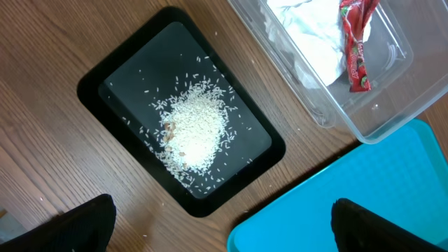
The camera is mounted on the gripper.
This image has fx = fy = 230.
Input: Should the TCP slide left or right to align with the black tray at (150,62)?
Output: Left.
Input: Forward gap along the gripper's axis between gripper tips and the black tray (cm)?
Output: 27.9 cm.
